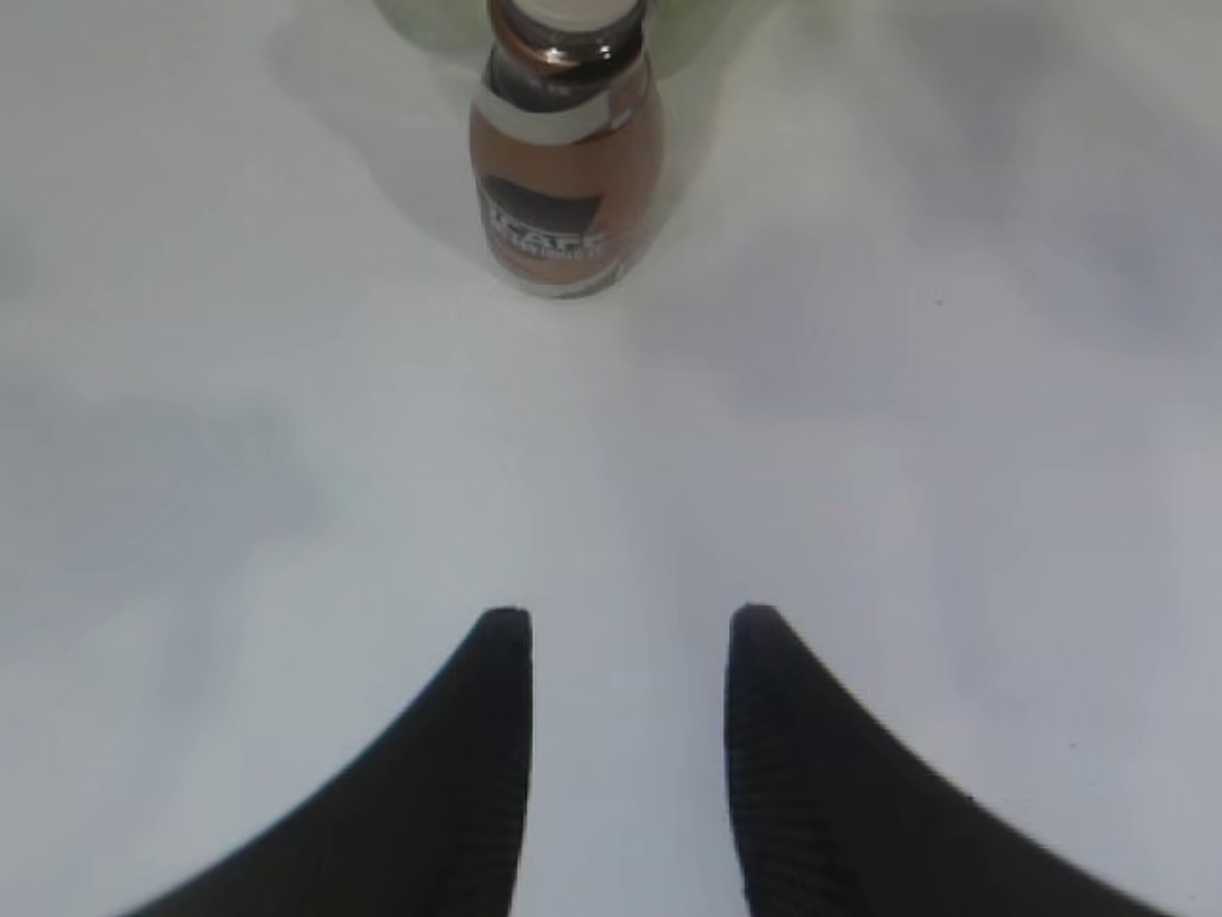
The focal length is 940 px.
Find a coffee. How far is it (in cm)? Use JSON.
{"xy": [562, 174], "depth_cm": 25.1}
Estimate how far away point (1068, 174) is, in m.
0.365
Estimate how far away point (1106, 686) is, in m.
0.333
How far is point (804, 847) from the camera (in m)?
0.079
